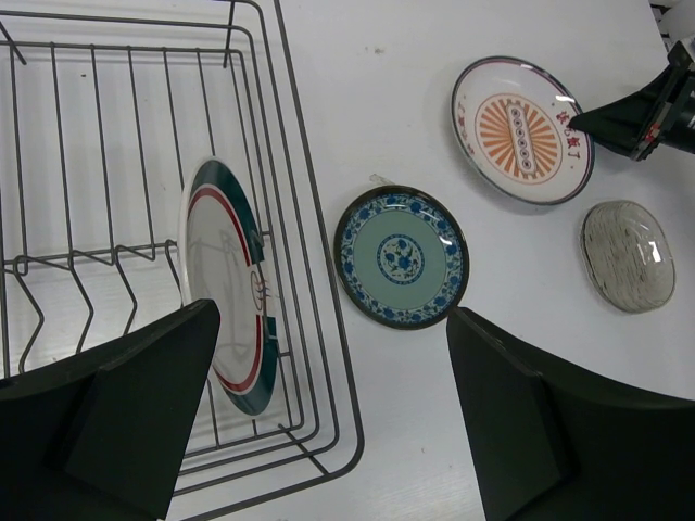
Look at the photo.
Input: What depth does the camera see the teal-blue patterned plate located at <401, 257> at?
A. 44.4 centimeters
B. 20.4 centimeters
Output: A
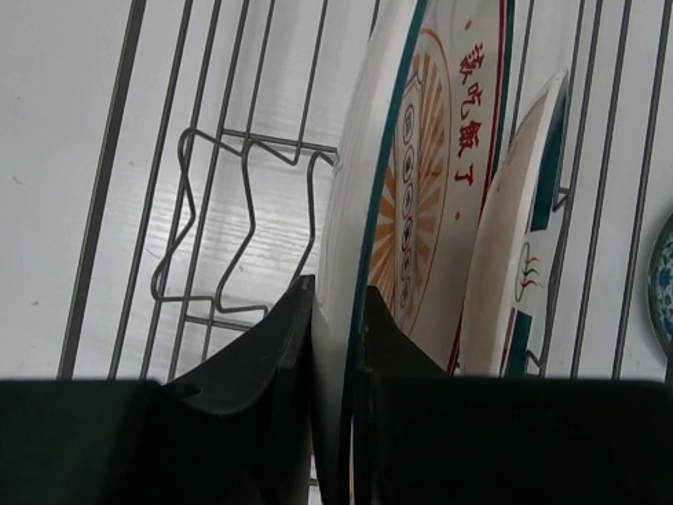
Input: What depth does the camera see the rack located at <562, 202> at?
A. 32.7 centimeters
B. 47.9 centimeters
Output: A
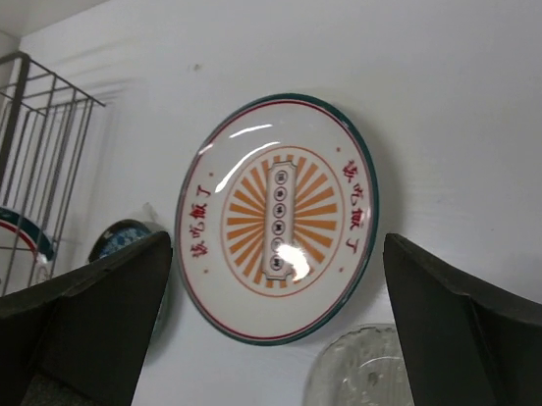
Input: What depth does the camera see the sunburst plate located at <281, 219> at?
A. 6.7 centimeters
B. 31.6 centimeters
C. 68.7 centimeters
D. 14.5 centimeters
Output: B
